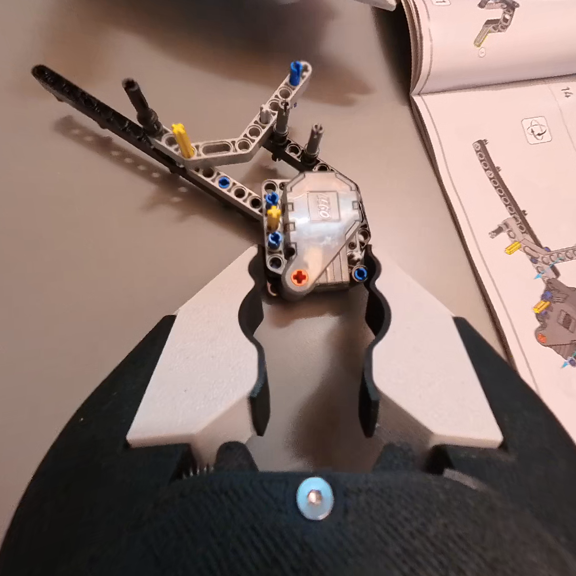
From this vantage point, how far off is the spot at pixel (138, 13)?
19.3 cm

what depth is the spot at pixel (90, 439) at
6.6 cm

Less than 6.7 cm from the camera: is that where the spot at pixel (149, 224) is? (yes/no)
no

What's the distance to the spot at pixel (203, 172) from the camera position?
14.1 cm

